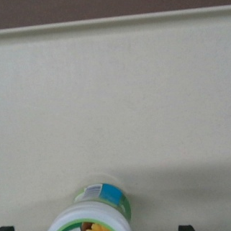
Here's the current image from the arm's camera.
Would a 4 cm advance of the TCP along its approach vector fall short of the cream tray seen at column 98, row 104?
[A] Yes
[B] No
A
